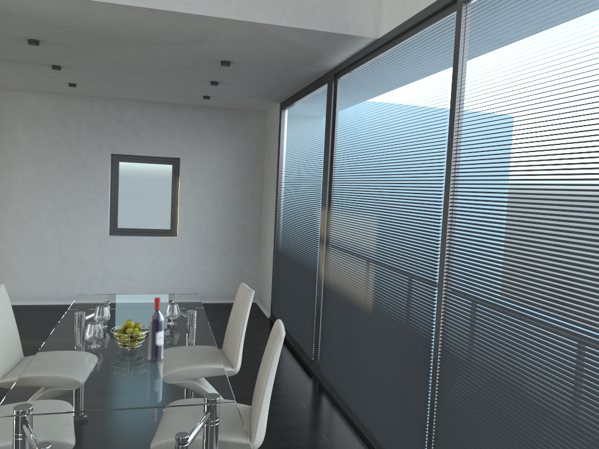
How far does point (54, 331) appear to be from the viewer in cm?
309

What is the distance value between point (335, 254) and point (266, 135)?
330 cm

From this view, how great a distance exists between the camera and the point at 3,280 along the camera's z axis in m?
6.58

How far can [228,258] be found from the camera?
7299 mm

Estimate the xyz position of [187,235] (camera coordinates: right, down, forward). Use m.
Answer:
(-1.54, 0.15, 7.13)

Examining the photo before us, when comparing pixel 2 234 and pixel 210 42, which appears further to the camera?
pixel 2 234

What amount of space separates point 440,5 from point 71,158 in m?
5.39

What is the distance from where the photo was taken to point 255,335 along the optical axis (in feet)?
19.0

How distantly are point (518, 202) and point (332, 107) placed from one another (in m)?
2.61

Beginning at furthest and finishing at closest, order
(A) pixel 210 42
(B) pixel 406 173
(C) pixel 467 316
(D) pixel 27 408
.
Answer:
(A) pixel 210 42
(B) pixel 406 173
(C) pixel 467 316
(D) pixel 27 408

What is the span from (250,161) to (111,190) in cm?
192

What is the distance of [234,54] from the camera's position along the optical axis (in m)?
4.14

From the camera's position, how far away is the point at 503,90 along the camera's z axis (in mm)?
2216

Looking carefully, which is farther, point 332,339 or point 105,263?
point 105,263

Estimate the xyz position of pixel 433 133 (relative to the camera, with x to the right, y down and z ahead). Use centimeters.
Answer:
(73, -50, 283)

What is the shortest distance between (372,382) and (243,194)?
432 centimetres

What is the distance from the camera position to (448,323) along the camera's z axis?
8.46 ft

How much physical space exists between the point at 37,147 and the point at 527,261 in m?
6.28

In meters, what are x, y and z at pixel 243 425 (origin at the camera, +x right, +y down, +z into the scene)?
(-0.22, 0.78, 2.00)

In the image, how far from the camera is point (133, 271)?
698 centimetres

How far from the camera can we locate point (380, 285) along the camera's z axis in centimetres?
337

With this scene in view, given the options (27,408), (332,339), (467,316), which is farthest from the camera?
(332,339)

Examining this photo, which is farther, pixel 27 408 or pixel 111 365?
pixel 111 365
